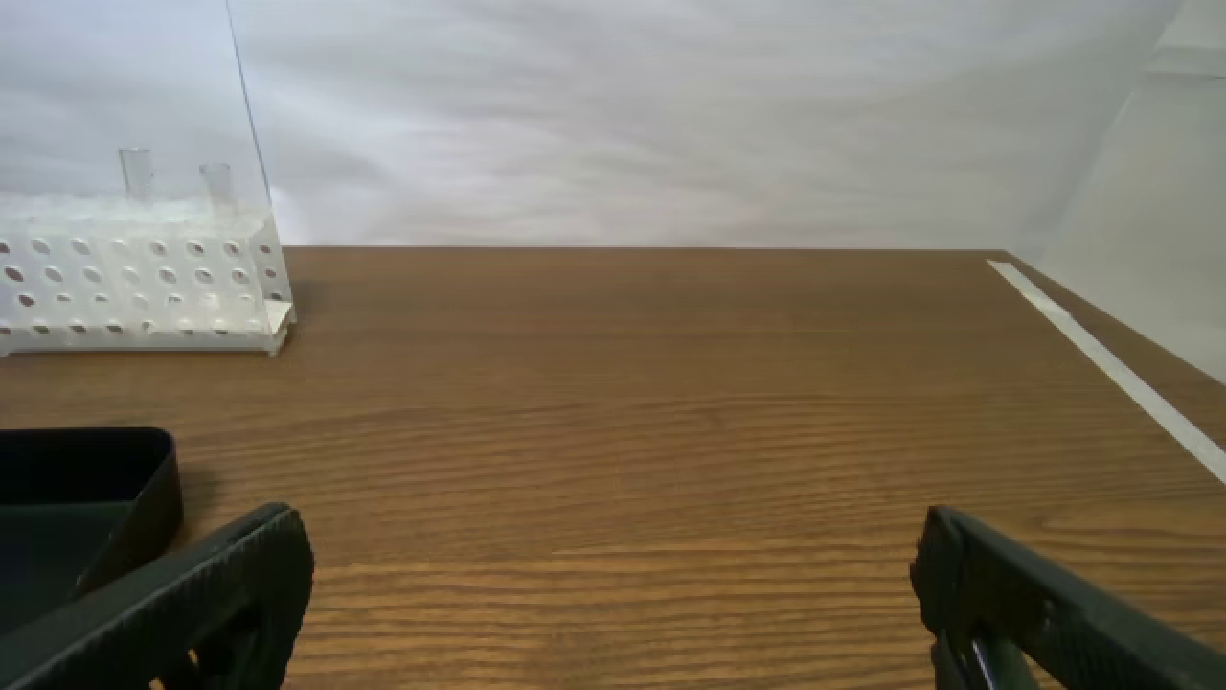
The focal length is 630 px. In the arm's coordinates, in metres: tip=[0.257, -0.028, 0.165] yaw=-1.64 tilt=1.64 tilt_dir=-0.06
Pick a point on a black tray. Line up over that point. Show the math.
Black tray: pixel (90, 497)
Going straight down, the gripper lands: below the image
Offset right in the image ≈ -0.263 m
Offset up in the image ≈ 0.143 m
Image right, in the arm's axes = (cos(yaw), sin(yaw)) = (cos(-1.64), sin(-1.64)) = (-0.069, -0.998)
Image up, in the arm's axes = (-sin(yaw), cos(yaw)) = (0.998, -0.069)
Move = offset right * image right + offset up * image up = -0.263 * (-0.069, -0.998) + 0.143 * (0.998, -0.069) = (0.161, 0.253) m
Goal = tip + move = (0.257, -0.028) + (0.161, 0.253) = (0.418, 0.225) m
Distance to move = sqrt(0.161^2 + 0.253^2) = 0.300 m
Lined up to begin with (within 0.02 m)? 0.300 >= 0.02, so no
